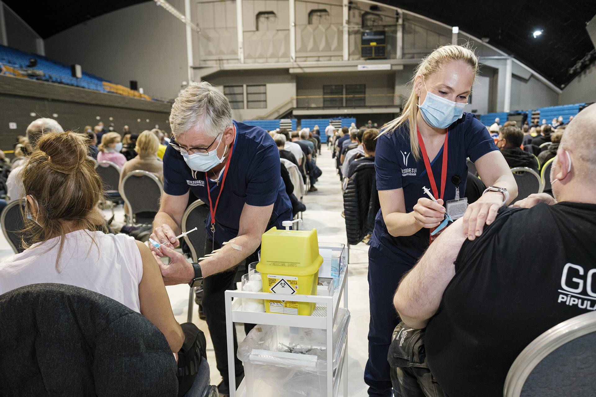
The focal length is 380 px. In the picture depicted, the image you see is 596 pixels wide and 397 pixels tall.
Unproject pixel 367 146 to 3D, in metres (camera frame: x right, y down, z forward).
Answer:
(0.61, -0.47, 3.35)

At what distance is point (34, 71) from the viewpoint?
462 inches

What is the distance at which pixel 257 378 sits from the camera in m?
1.29

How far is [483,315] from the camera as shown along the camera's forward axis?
30.2 inches

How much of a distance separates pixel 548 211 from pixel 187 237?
1.87 meters

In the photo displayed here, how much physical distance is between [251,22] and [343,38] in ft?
16.9

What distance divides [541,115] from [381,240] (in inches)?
765

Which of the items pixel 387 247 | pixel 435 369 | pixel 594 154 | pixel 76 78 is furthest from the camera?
pixel 76 78

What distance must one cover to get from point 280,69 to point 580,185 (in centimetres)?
2156

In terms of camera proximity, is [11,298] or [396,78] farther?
[396,78]

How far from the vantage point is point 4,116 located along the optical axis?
1000 centimetres

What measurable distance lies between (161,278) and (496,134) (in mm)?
8660

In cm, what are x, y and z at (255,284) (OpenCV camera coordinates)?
(-14, 28, 122)

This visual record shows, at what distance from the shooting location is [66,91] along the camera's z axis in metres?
12.4

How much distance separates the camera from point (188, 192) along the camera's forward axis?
5.93 feet

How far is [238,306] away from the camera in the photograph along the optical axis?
1.24 meters

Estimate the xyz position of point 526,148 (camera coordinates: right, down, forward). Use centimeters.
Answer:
(364, -80, 599)

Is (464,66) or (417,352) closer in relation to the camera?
(417,352)

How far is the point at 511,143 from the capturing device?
3.56 m

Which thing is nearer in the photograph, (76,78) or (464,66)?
(464,66)

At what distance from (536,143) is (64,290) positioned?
7.56 metres

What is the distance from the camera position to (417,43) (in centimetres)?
2059

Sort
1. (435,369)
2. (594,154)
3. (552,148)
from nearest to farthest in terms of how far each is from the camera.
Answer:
1. (594,154)
2. (435,369)
3. (552,148)
